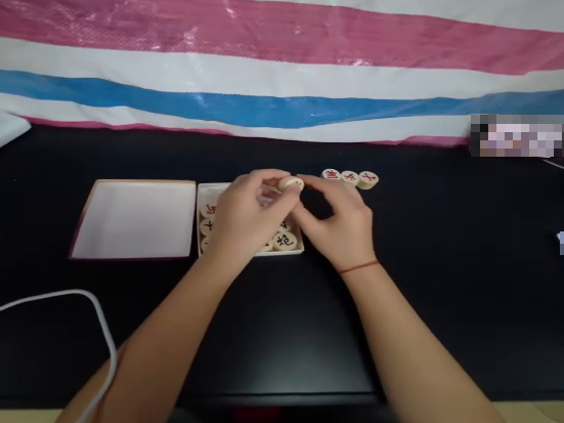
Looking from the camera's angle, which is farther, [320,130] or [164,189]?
[320,130]

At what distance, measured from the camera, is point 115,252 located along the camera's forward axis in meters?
0.36

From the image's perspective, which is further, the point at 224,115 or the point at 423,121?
the point at 423,121

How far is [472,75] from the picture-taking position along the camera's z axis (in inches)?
14.61

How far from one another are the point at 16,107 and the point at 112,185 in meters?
0.22

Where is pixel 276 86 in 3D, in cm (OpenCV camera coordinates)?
(-0.4, -18.9, 34.3)

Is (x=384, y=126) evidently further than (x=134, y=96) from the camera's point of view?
Yes

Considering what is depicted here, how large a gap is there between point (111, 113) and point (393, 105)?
1.266 ft

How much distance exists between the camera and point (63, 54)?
274mm

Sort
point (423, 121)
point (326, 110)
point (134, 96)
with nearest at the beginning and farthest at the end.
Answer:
point (134, 96)
point (326, 110)
point (423, 121)

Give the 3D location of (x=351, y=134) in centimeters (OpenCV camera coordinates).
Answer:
(10.8, -15.6, 49.1)

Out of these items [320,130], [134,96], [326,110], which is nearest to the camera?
[134,96]

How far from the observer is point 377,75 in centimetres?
34.4

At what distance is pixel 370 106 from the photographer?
406mm

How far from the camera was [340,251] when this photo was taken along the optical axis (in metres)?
0.35

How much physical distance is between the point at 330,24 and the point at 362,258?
30.7 centimetres

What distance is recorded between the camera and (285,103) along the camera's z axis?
0.37 metres

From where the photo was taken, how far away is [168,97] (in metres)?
0.35

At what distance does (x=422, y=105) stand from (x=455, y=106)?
2.19 inches

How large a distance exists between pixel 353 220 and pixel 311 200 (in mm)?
50

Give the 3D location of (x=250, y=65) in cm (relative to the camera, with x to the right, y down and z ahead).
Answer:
(-3.2, -20.8, 31.2)

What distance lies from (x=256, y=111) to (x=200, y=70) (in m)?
0.10

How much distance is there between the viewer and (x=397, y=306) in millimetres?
346
